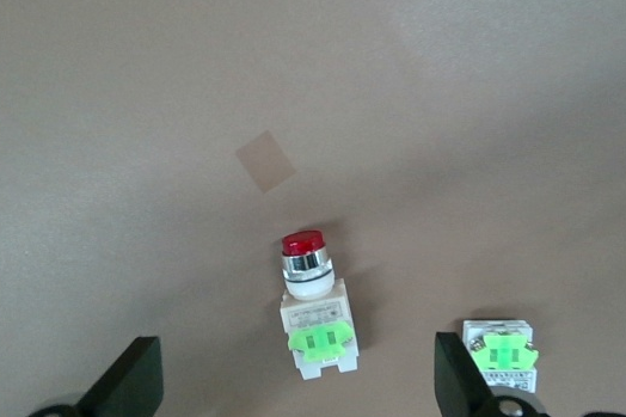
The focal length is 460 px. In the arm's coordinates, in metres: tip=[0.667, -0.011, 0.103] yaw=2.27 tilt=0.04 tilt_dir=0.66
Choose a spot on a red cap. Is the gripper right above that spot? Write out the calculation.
Red cap: at (300, 243)
Going straight down, the gripper lands at: (311, 265)
Offset right in the image: about -0.006 m
Offset up in the image: about 0.012 m
Image right, in the arm's axes = (cos(yaw), sin(yaw)) = (cos(2.27), sin(2.27)) = (-0.644, 0.765)
Image up, in the arm's axes = (-sin(yaw), cos(yaw)) = (-0.765, -0.644)
Move = offset right * image right + offset up * image up = -0.006 * (-0.644, 0.765) + 0.012 * (-0.765, -0.644) = (-0.005, -0.012) m
New position = tip + move = (0.667, -0.011) + (-0.005, -0.012) = (0.662, -0.023) m
Length of the move = sqrt((-0.005)^2 + (-0.012)^2) = 0.013 m
Lined up (within 0.02 m)? 0.013 < 0.02, so yes
